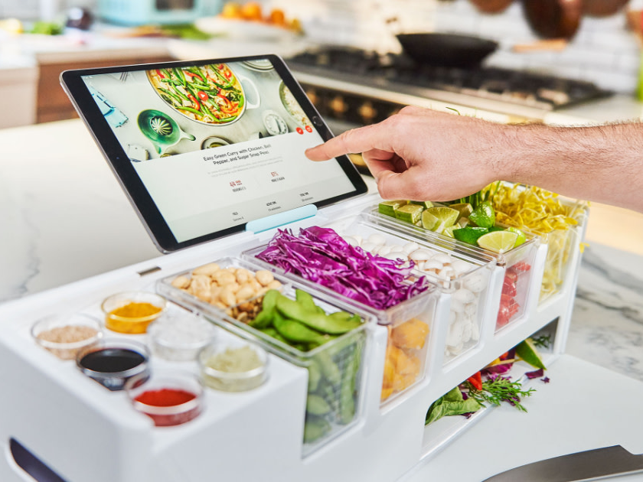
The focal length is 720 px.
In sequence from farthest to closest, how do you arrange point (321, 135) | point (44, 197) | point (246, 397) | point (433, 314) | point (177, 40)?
point (177, 40)
point (44, 197)
point (321, 135)
point (433, 314)
point (246, 397)

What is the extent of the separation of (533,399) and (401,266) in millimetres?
308

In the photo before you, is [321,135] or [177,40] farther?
[177,40]

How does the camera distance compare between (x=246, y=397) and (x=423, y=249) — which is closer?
(x=246, y=397)

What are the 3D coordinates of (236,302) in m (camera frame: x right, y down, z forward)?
(-0.09, 0.06, 0.74)

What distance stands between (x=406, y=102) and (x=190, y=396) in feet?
7.31

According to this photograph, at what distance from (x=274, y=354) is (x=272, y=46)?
324 centimetres

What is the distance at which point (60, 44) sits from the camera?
3.10 meters

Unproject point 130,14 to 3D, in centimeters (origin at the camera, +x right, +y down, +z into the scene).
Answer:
(-98, -116, 370)

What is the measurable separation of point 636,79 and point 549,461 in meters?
2.52

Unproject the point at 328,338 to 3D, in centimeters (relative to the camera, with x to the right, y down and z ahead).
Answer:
(1, 9, 68)

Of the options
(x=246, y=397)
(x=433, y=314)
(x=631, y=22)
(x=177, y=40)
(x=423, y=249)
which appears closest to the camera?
(x=246, y=397)

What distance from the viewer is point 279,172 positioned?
1.04m

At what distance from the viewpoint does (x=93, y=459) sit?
0.56 metres

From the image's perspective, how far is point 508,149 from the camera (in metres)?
0.97

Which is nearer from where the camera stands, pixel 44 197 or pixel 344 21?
pixel 44 197

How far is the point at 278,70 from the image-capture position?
45.1 inches

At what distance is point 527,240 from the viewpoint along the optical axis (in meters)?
0.96

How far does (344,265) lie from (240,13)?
329cm

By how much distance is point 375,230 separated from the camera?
3.37ft

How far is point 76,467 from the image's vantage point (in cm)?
58

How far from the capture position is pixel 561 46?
3.06 meters

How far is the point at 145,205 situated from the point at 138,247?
0.49 metres
